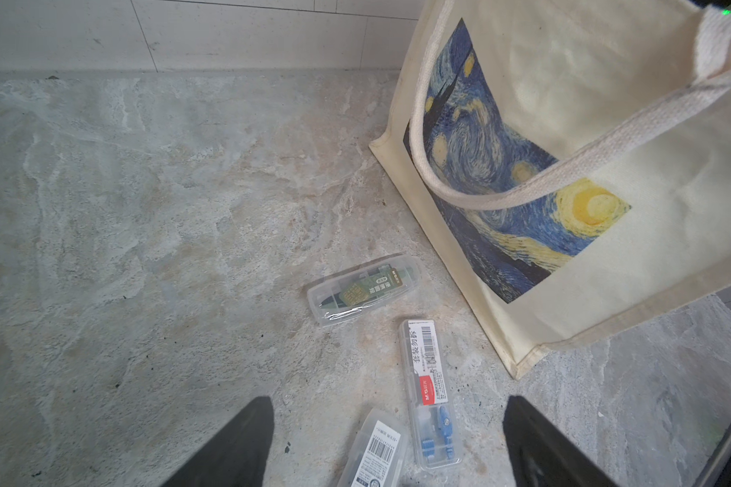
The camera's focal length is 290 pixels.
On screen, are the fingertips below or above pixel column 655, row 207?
Below.

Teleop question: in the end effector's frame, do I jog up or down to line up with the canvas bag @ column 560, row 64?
Up.

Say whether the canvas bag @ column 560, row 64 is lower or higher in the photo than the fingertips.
Higher.

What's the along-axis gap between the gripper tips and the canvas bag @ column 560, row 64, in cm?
13 cm.

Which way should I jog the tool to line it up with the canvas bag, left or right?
Right.

